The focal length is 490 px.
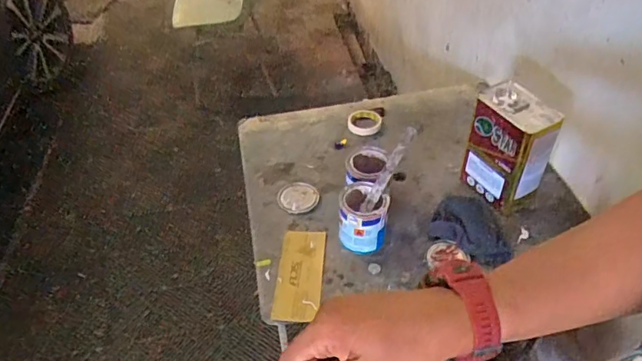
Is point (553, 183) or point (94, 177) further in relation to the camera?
point (94, 177)

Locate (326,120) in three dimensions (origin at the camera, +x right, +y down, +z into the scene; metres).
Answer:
(0.016, -0.169, 1.386)

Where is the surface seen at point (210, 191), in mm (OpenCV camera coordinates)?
(-465, 47, 2052)

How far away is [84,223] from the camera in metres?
1.96

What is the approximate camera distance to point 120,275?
5.919 feet

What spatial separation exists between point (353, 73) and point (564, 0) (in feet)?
5.50

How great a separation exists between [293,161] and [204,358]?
755mm

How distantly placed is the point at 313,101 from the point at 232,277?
4.194 feet

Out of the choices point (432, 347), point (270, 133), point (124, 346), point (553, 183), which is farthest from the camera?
point (124, 346)

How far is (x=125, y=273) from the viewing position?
5.937ft

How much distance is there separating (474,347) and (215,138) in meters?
1.93

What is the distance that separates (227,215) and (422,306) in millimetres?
1717

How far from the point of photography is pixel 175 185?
2.04 m

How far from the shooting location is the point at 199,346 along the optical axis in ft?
5.24

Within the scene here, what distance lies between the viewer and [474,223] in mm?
1122

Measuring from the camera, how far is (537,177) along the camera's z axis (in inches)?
41.91

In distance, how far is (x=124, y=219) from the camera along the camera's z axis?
6.589 ft

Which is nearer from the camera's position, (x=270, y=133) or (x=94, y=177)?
(x=270, y=133)

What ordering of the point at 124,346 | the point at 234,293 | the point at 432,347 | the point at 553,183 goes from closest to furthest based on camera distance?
the point at 432,347 < the point at 553,183 < the point at 124,346 < the point at 234,293

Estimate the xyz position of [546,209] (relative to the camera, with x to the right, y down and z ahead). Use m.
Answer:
(0.535, 0.068, 1.162)

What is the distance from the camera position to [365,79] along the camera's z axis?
108.84 inches

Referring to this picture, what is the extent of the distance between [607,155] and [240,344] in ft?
4.04

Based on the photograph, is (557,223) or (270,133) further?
(270,133)
